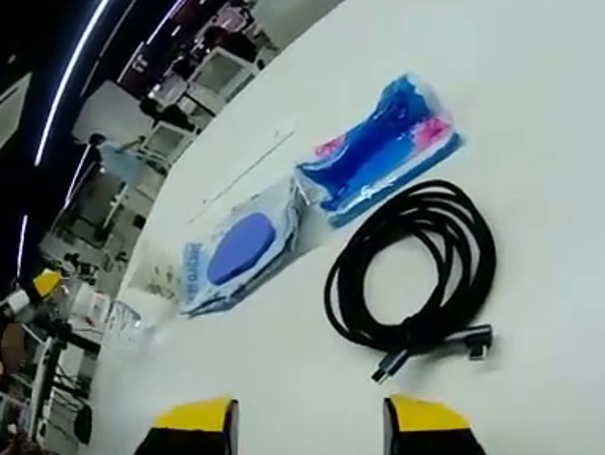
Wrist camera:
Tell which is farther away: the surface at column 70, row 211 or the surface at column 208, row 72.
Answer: That would be the surface at column 70, row 211.
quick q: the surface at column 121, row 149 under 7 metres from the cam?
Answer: Yep.
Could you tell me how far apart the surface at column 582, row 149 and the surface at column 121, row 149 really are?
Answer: Best guess: 4.0 metres.
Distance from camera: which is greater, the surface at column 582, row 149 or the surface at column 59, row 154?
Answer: The surface at column 59, row 154 is farther.
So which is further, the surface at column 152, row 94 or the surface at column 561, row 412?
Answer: The surface at column 152, row 94 is farther.
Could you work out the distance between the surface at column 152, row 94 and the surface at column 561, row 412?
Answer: approx 3.9 metres
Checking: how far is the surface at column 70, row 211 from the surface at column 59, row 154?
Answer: Roughly 1.0 metres in a straight line.
